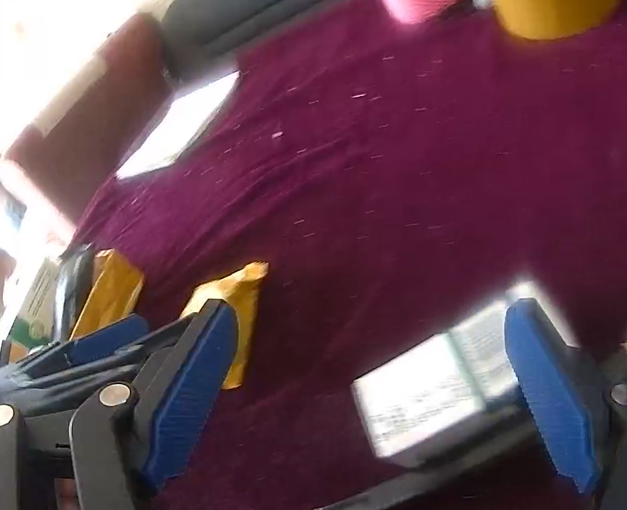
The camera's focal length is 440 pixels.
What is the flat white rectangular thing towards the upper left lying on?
It is lying on the dark purple-red cloth.
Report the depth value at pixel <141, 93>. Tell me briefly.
158.6 centimeters or so.
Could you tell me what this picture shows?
It shows a gripper with blue pads above a dark purple-red cloth, with a white-topped box, a crumpled yellow-orange item and a few other things spread around.
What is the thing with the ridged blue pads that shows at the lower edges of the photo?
It is a gripper, with dark fingers that have blue pads on them.
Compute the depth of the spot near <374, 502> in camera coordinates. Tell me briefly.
16.1 centimeters or so.
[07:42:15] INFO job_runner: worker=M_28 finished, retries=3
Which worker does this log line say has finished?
The worker that finished is M_28.
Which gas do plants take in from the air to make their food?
Carbon dioxide
